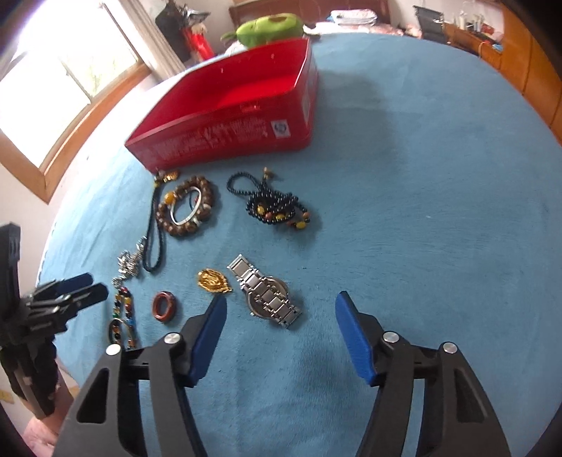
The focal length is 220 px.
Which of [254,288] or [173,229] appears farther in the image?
[173,229]

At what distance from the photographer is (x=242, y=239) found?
0.598 ft

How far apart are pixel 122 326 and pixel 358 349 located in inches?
9.61

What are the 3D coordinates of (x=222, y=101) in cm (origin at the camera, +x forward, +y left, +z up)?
(31.3, 10.3, 24.1)

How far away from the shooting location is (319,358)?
0.424 ft

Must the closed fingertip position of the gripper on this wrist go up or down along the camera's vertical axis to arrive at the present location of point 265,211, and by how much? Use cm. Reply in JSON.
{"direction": "up", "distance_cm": 5.9}

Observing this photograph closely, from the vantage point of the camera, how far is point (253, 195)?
177mm

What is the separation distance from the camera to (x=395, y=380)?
0.051 meters

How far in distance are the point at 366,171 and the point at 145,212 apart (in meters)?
0.261

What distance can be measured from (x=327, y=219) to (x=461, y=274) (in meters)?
0.120

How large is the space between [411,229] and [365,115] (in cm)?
15.1

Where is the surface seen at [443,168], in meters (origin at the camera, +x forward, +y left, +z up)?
(0.157, -0.158, 0.068)

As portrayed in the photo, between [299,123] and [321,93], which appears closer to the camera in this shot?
[299,123]

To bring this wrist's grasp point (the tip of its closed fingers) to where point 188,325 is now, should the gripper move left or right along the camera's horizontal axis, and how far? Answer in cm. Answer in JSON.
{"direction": "left", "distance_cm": 4.2}

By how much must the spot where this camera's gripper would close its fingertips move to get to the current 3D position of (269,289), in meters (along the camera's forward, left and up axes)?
(0.015, 0.009, 0.003)

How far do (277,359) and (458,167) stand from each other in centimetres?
23.9

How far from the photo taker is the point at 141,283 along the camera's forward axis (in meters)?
0.196

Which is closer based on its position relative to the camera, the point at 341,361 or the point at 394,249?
the point at 341,361

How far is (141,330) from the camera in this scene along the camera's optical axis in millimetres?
173

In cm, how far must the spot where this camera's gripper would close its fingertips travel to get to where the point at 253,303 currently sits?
2.6

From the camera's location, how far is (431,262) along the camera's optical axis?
0.434 ft

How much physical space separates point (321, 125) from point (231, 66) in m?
0.250

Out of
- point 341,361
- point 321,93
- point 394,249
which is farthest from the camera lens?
point 321,93

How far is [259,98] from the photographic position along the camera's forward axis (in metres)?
0.156

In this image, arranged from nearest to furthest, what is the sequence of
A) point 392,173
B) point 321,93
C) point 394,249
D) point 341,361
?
point 341,361 → point 394,249 → point 392,173 → point 321,93

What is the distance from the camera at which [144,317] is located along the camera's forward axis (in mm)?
178

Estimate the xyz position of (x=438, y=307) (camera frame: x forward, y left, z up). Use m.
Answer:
(0.118, -0.112, -0.048)
